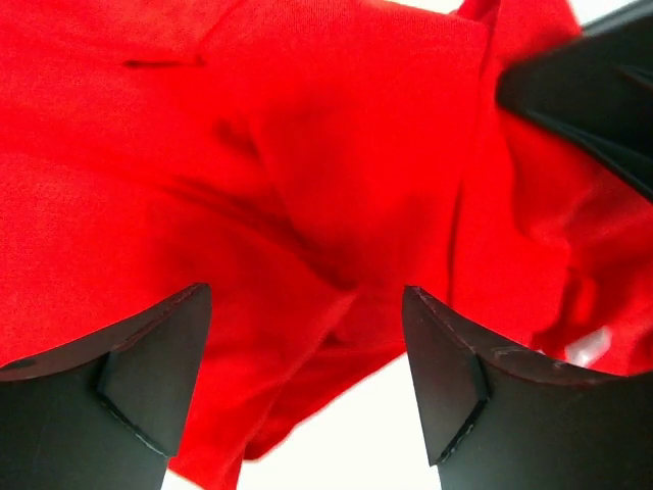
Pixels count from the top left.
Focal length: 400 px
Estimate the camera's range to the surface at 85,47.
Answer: Approximately 0.129 metres.
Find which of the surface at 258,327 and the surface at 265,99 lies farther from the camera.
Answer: The surface at 258,327.
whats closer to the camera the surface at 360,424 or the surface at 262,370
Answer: The surface at 262,370.
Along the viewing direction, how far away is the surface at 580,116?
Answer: Approximately 0.115 metres.
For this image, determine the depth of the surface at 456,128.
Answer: Approximately 0.147 metres.
